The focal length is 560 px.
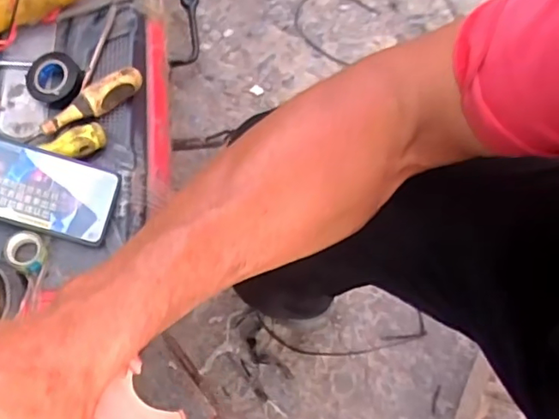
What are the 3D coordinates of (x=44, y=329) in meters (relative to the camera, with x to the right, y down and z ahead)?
(-0.115, 0.059, 0.263)

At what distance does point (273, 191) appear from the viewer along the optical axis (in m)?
0.330

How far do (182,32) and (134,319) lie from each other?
890 mm

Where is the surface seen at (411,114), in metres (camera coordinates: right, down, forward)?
(0.074, -0.055, 0.339)

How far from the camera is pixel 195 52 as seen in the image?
1.013m

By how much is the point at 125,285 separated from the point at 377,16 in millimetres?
991

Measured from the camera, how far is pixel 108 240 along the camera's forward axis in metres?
0.524

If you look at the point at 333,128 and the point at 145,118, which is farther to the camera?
the point at 145,118

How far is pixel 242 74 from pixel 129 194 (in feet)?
1.858

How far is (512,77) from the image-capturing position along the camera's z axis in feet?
0.982

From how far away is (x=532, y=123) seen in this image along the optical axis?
0.997 ft

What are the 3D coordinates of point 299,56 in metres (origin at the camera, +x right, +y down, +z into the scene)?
(0.035, -0.287, 1.065)

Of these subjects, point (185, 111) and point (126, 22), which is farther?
point (185, 111)

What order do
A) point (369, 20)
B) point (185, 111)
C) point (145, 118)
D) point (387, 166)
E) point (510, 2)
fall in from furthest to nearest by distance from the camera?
point (369, 20)
point (185, 111)
point (145, 118)
point (387, 166)
point (510, 2)

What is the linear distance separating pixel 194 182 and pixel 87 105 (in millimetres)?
281

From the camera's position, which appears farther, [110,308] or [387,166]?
[387,166]

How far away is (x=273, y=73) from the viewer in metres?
1.051

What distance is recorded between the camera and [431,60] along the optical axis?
1.086 feet

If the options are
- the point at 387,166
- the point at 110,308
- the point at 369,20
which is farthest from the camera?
the point at 369,20

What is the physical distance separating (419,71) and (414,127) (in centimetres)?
3.2

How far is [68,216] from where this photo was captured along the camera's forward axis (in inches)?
19.93

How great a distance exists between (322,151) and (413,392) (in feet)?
2.058

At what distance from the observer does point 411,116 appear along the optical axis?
340mm
